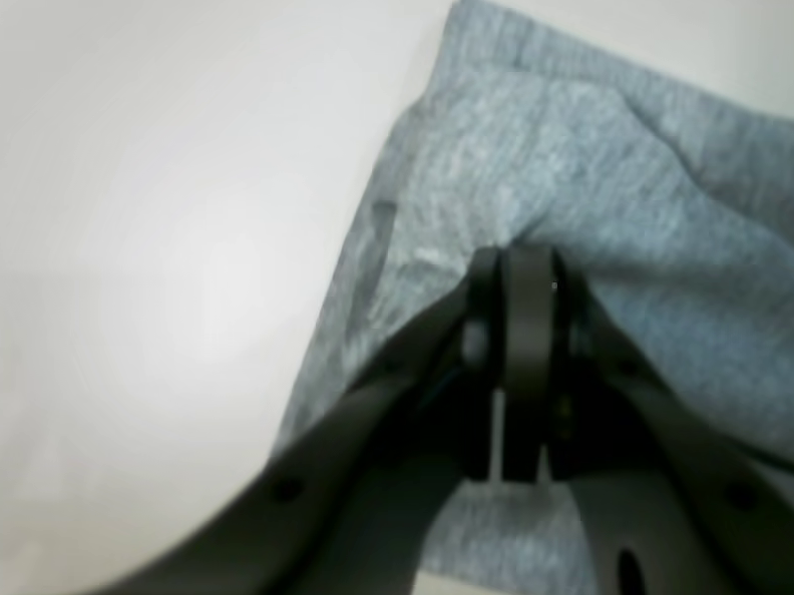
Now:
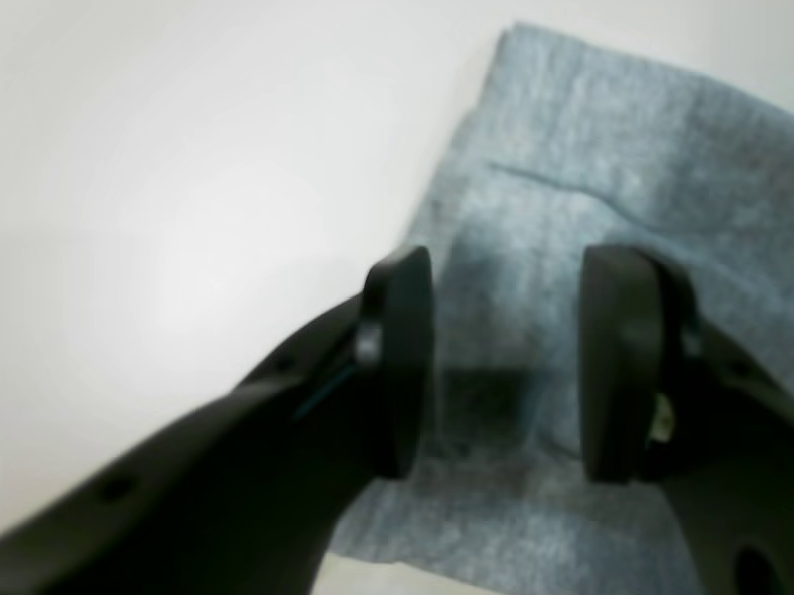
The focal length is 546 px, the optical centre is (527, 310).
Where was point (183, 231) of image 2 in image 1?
[143, 229]
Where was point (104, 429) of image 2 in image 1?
[71, 425]
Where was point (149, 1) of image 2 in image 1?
[106, 8]
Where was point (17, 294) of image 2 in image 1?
out of view
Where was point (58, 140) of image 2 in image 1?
[23, 145]
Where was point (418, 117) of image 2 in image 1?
[368, 109]
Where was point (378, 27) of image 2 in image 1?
[326, 23]
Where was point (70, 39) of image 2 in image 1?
[33, 48]
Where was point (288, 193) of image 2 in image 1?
[242, 189]
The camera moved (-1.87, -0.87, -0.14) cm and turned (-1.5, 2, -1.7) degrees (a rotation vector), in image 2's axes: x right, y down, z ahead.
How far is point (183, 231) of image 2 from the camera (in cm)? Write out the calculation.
Same point in image 1: (143, 229)
Lens distortion: small
Corrected for the turn = (143, 229) rotated by (1.5, -2, 1.7) degrees = (115, 200)
Parallax in x = 115 - 183 = -68 px
Pixels from centre = 115 - 527 = -412 px
Depth = (focal length × move right - pixels from centre × move ahead) / parallax = (546 × (-1.87) - (-412) × (-0.14)) / (-68) = (-1021.02 - 57.68) / (-68) = -1078.7 / (-68) = 15.9 cm
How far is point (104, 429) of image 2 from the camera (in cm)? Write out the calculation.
Same point in image 1: (71, 425)
Lens distortion: small
Corrected for the turn = (71, 425) rotated by (1.5, -2, 1.7) degrees = (37, 399)
Parallax in x = 37 - 104 = -67 px
Pixels from centre = 37 - 527 = -490 px
Depth = (focal length × move right - pixels from centre × move ahead) / parallax = (546 × (-1.87) - (-490) × (-0.14)) / (-67) = (-1021.02 - 68.6) / (-67) = -1089.62 / (-67) = 16.3 cm
